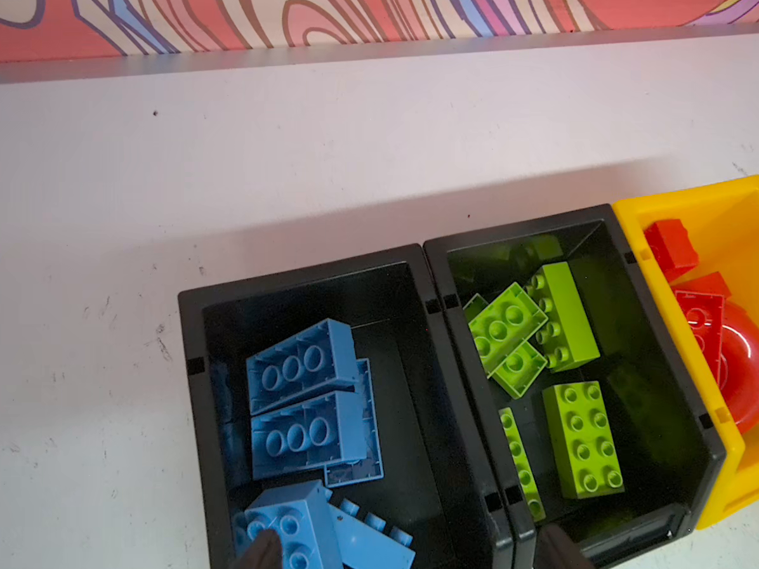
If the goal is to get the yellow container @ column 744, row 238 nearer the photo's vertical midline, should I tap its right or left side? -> right
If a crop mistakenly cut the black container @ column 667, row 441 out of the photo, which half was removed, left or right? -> right
